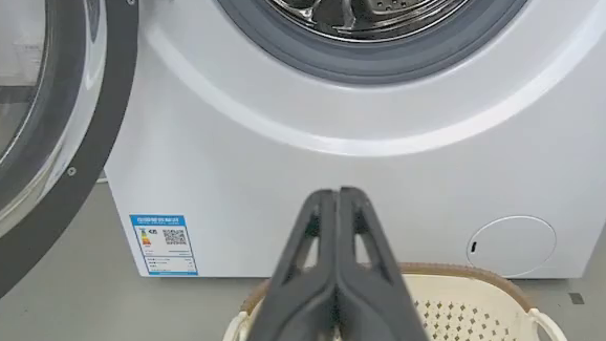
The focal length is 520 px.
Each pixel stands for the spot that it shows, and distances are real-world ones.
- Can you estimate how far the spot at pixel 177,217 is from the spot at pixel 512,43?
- 432mm
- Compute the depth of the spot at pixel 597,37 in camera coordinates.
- 464mm
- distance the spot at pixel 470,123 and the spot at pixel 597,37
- 148mm
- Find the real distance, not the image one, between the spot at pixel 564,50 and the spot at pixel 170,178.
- 449mm
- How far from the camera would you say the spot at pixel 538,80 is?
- 507mm
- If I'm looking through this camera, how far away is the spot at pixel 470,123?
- 542mm
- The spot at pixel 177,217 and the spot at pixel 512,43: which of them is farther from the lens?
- the spot at pixel 177,217
